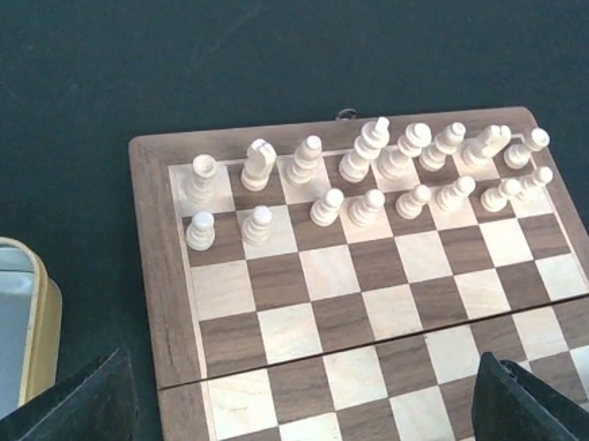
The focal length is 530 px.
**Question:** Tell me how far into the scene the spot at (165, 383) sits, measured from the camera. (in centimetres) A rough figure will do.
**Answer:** Approximately 26 cm

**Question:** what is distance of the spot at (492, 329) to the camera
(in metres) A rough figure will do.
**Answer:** Approximately 0.31 m

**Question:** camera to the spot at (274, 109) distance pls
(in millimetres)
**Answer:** Approximately 368 mm

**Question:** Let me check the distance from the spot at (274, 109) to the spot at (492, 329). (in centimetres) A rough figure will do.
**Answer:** Approximately 20 cm

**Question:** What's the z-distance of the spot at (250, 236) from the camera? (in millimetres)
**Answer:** Approximately 293 mm

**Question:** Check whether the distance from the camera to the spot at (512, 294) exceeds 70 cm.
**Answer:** No

